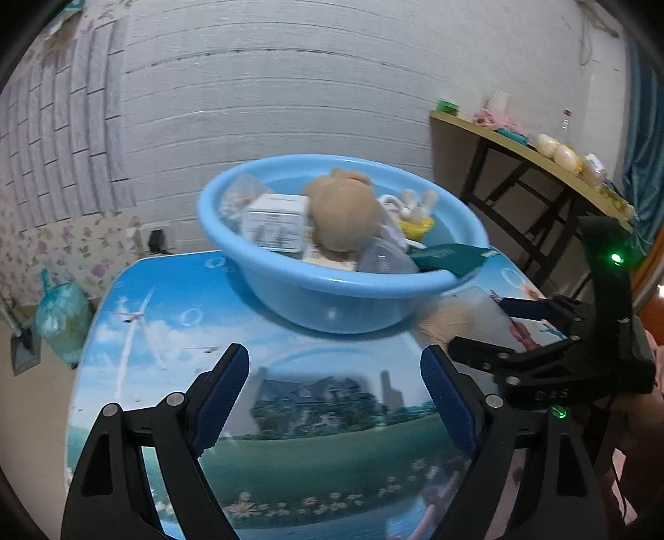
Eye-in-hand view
Q1. Judging by depth only, is the glossy printed tabletop at [166, 332] nearer to the viewer than the white cardboard carton at [276, 222]? (Y/N)
A1. N

Q2. Give me the range from the camera to the dark green flat packet at [450, 256]. In cm, please. Answer in a sentence.
A2. It's 15.1cm away.

Q3. For this image, determine the depth of the spot at pixel [389, 470]. In cm, please. Tell me briefly.
A3. Approximately 12.8cm.

